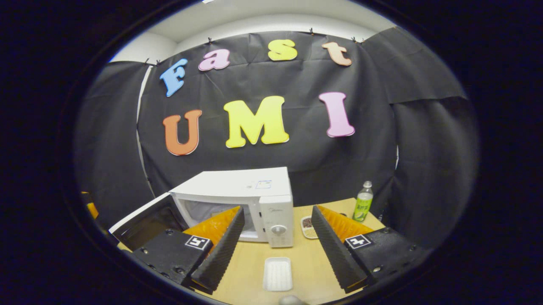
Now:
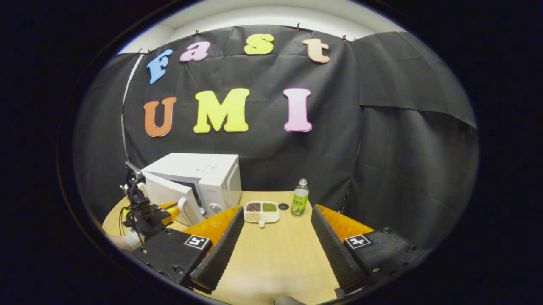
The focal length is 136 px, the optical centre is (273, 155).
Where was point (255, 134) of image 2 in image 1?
[297, 144]
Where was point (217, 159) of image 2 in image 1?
[266, 173]
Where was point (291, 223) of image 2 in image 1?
hidden
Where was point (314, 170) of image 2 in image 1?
[360, 174]
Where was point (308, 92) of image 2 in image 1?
[343, 95]
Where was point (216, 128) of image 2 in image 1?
[253, 141]
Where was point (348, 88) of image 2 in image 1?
[375, 88]
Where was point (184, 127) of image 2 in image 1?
[214, 142]
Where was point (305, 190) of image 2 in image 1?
[369, 194]
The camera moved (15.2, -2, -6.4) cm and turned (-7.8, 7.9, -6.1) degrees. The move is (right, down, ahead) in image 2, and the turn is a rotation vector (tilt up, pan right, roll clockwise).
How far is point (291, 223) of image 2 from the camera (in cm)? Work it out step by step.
Same point in image 1: hidden, so can't triangulate
Depth by eye ≈ 50.5 cm
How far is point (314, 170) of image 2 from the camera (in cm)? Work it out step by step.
Same point in image 1: (360, 174)
Lens distortion: too large to triangulate
Depth by eye ≈ 84.6 cm
